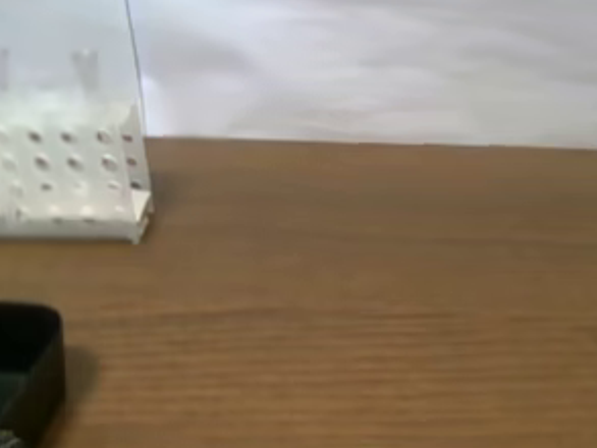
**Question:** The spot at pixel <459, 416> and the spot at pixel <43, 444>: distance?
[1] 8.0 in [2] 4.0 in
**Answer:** 1

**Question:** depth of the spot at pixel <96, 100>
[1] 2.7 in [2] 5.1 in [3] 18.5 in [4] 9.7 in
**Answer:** 3

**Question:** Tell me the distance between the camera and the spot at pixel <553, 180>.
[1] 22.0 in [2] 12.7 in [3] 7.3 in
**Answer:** 1

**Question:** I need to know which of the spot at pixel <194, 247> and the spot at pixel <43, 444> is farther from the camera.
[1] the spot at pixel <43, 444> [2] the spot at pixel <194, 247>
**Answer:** 2

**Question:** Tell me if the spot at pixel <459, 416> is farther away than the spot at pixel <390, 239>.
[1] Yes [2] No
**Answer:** 2

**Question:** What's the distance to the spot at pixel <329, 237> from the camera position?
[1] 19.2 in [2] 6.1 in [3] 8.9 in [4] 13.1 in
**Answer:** 1

